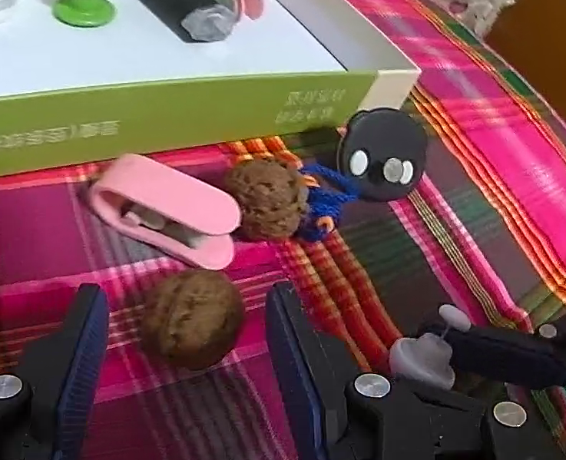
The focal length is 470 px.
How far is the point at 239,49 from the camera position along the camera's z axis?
9.56 inches

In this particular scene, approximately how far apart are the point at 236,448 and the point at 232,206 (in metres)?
0.07

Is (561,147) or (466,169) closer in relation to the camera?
(466,169)

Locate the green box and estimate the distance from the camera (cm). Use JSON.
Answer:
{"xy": [108, 132], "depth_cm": 15.2}

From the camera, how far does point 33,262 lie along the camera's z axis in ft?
0.43

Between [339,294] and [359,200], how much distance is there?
0.05 meters

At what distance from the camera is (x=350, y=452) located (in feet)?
0.24

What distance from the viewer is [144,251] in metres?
0.15

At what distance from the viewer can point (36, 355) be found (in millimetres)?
82

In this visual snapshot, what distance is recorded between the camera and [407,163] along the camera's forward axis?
8.20 inches

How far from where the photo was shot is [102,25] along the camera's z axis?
0.702 feet

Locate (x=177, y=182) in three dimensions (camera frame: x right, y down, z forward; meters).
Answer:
(-0.033, -0.015, 0.144)

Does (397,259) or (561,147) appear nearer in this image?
(397,259)

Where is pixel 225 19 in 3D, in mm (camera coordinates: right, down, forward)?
(-28, -110, 231)

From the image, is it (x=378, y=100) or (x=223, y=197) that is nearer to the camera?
(x=223, y=197)

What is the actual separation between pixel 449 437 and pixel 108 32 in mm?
225

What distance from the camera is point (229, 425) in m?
0.13

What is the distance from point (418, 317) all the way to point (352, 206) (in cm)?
5.5
